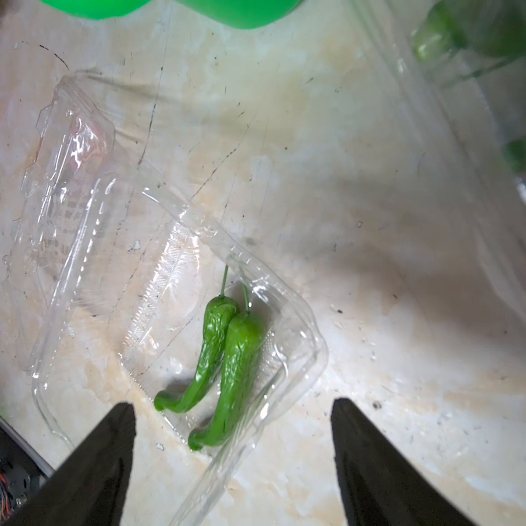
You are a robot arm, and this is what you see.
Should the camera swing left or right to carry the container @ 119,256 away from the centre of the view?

Right

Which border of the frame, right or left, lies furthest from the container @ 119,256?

Right

